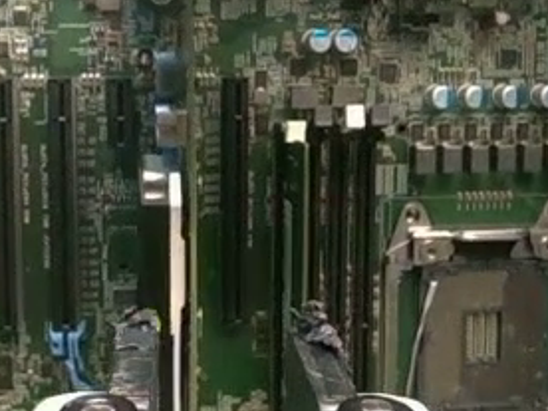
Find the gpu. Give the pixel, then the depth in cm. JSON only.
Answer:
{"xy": [167, 296], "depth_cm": 21.9}

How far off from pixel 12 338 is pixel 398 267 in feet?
0.474

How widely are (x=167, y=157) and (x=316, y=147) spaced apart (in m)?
0.076

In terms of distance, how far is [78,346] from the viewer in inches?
10.86

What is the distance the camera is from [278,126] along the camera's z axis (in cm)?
28.5

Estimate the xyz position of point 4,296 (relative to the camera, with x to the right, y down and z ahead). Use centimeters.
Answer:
(-9.6, 3.3, 27.6)

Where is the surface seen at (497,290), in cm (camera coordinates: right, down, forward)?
(8.4, 3.1, 31.3)

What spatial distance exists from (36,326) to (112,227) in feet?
0.149

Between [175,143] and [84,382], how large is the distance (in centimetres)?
10.8

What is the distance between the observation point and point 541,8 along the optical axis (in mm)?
296

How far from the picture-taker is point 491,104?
30.0 cm

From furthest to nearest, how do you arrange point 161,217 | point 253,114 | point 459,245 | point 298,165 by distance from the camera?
point 459,245
point 253,114
point 298,165
point 161,217

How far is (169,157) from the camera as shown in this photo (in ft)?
0.742

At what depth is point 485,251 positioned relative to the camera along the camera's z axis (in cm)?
30.9

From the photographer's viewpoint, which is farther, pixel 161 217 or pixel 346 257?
pixel 346 257

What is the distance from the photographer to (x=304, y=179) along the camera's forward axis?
0.260 meters

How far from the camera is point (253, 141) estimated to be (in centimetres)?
28.5

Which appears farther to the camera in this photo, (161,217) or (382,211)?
(382,211)
